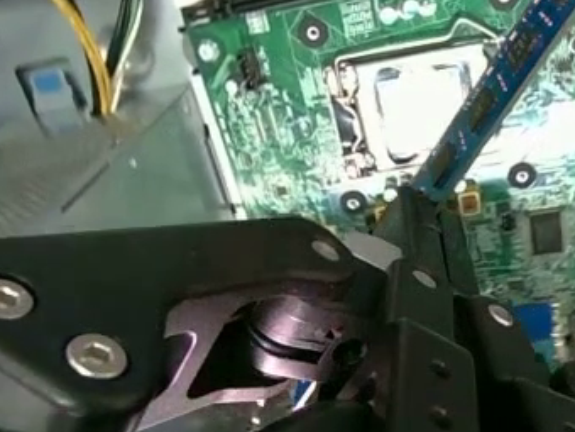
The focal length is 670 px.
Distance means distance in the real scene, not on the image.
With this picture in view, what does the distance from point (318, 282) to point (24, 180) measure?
15.2 cm

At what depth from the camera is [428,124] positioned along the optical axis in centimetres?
27.5

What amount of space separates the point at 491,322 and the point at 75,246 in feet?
0.238

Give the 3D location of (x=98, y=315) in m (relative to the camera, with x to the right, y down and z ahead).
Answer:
(-0.022, 0.012, 0.080)

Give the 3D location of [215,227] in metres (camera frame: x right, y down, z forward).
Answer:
(-0.011, 0.002, 0.106)

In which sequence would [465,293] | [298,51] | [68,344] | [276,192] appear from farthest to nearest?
[276,192], [298,51], [465,293], [68,344]

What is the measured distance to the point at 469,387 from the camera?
0.088 meters

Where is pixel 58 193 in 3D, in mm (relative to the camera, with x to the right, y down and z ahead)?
(-66, -6, 206)

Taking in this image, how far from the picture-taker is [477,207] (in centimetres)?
28.7

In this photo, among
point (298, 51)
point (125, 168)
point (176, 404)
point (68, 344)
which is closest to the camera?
point (68, 344)

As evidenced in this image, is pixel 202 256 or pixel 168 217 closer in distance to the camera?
pixel 202 256

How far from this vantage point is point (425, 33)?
264 mm

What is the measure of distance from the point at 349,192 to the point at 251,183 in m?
0.044

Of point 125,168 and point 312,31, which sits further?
point 312,31

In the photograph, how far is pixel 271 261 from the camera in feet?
0.343

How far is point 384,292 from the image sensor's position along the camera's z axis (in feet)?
0.377

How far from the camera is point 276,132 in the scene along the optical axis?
0.294 metres

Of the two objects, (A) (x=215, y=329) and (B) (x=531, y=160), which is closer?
(A) (x=215, y=329)

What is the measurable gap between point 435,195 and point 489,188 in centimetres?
12.9

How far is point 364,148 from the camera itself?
0.940 ft

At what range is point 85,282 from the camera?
0.275 ft

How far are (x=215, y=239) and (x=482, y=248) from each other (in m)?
0.223

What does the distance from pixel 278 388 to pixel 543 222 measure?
0.215 metres
